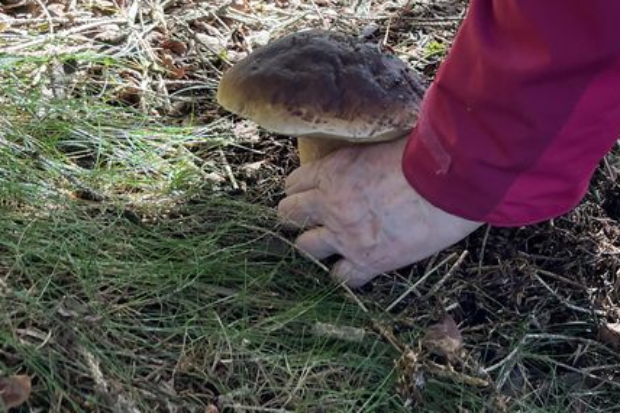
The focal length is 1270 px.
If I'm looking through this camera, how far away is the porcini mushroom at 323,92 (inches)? The depth of the porcini mushroom at 323,92 is 29.9in.
